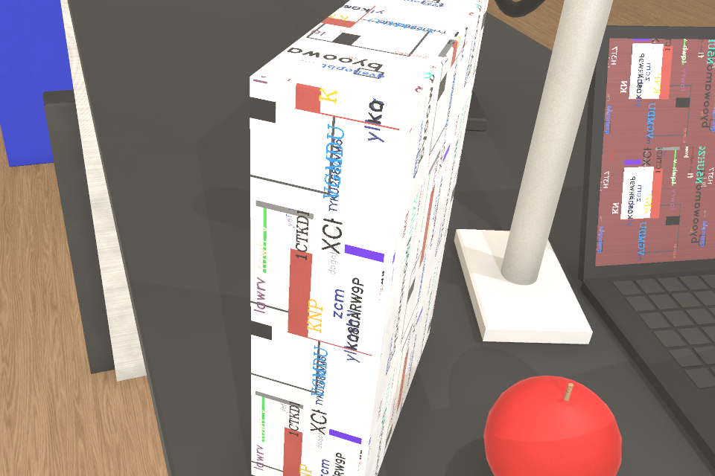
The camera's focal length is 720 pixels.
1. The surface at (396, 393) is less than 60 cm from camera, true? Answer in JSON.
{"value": true}
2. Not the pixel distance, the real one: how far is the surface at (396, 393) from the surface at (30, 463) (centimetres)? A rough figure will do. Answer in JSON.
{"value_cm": 126}
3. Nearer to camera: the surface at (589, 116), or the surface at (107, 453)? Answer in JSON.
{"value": "surface at (589, 116)"}
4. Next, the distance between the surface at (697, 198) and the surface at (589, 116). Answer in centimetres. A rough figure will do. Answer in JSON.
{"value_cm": 11}
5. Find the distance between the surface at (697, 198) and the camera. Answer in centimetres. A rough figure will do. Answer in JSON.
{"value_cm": 55}
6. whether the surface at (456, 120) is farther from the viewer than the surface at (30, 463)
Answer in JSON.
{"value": false}
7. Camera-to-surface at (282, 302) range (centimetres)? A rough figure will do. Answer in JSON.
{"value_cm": 30}
